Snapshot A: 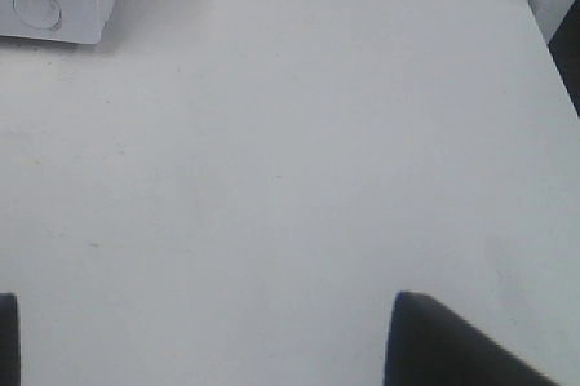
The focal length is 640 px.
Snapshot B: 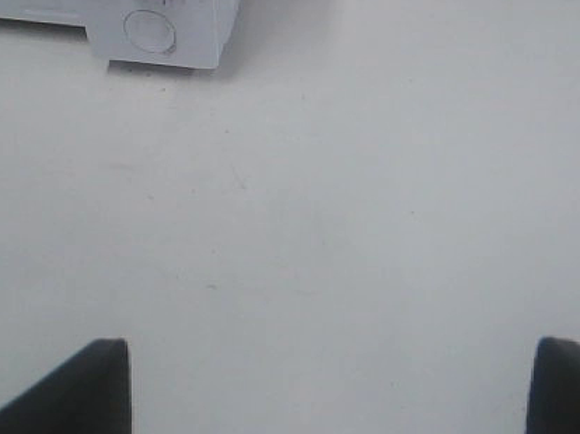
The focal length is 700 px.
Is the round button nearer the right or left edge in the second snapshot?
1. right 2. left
2.
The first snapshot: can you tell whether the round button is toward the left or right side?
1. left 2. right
1.
